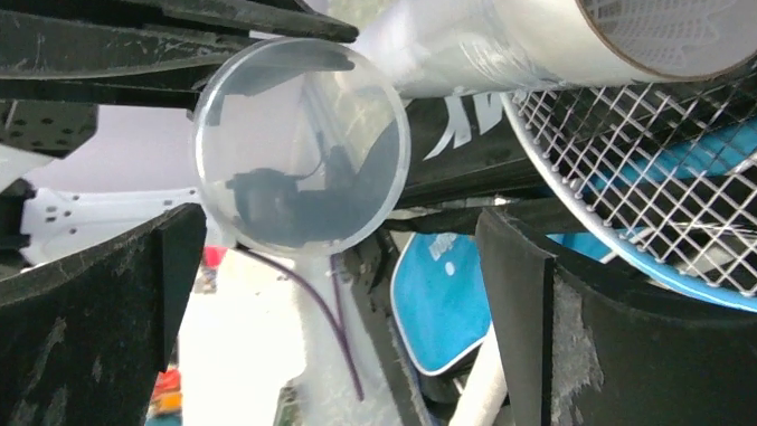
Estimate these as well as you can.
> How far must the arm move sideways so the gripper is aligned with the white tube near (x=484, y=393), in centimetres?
right 8.9 centimetres
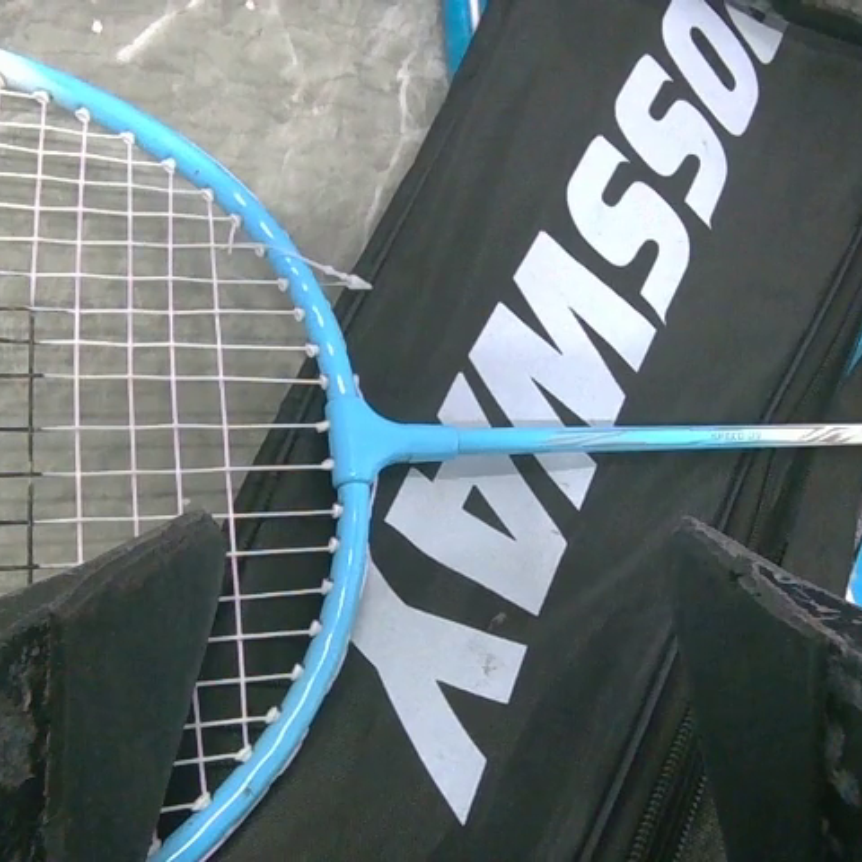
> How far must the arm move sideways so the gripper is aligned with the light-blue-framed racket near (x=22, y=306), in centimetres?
left 10.2 centimetres
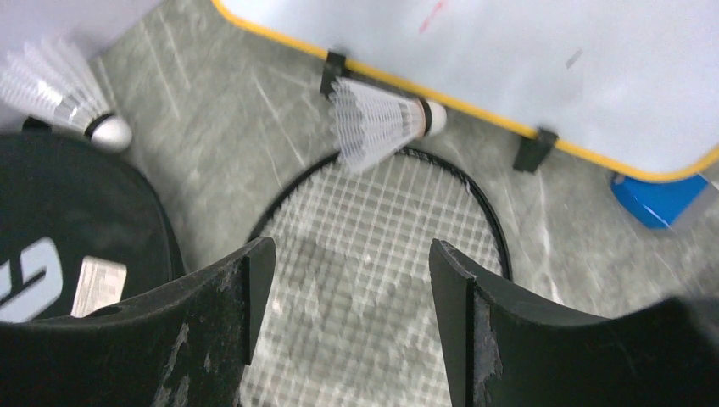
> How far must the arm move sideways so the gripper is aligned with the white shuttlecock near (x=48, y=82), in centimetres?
left 22.4 centimetres
